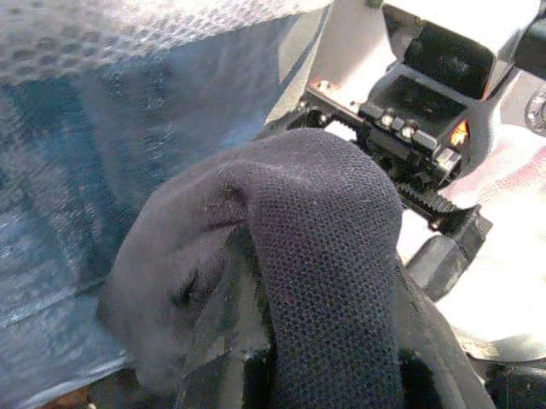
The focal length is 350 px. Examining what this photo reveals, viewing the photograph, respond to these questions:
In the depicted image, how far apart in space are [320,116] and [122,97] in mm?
118

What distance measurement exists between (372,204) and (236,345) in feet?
0.114

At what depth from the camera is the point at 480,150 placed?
16.4 centimetres

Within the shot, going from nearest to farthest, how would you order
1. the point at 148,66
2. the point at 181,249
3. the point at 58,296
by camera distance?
1. the point at 181,249
2. the point at 148,66
3. the point at 58,296

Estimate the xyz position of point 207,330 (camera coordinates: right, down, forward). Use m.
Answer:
(-0.013, 0.024, 0.066)

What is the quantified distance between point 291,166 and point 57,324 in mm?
287

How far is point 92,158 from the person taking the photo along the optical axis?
20.0 centimetres

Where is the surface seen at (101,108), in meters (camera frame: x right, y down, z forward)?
(-0.092, -0.051, 0.183)

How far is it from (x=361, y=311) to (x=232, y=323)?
0.073 feet

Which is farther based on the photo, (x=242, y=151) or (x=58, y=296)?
(x=58, y=296)

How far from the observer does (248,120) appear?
0.315 m

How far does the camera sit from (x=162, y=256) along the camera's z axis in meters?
0.127

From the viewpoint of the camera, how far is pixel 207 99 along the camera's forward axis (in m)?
0.246

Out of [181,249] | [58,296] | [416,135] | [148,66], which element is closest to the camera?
[181,249]

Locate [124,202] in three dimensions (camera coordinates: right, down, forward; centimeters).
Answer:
(-10.5, -0.1, 24.1)

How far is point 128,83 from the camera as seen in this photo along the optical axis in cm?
18.3

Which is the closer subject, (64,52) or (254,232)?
(254,232)

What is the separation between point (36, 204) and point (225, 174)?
15.9cm

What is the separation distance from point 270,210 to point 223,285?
0.020m

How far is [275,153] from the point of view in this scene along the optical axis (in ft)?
0.291

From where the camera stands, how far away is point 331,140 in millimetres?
82

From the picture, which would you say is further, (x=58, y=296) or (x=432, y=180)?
(x=58, y=296)

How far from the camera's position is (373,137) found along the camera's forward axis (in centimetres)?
16.0
